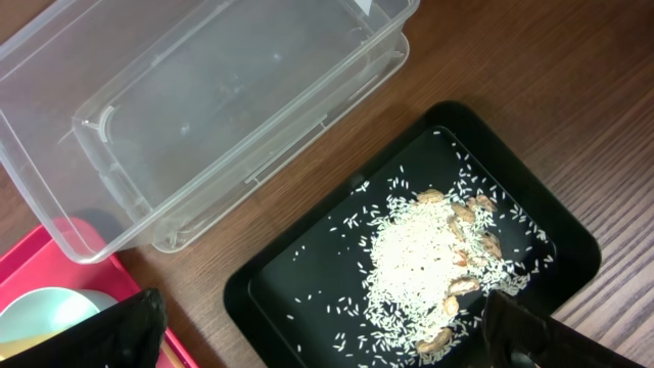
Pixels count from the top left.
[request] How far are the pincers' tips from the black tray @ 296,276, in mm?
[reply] 227 millimetres
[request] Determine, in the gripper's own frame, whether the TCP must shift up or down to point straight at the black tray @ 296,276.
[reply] down
